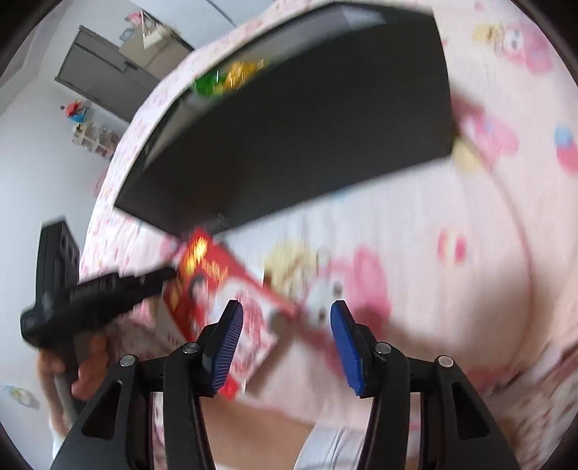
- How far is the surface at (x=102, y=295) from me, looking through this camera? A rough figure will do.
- 13 cm
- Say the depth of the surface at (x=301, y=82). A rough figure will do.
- 8 cm
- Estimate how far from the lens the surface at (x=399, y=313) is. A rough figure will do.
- 11 cm
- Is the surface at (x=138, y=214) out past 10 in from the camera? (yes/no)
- no
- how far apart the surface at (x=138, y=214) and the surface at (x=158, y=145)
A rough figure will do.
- 13 cm
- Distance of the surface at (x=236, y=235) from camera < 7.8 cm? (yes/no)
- no
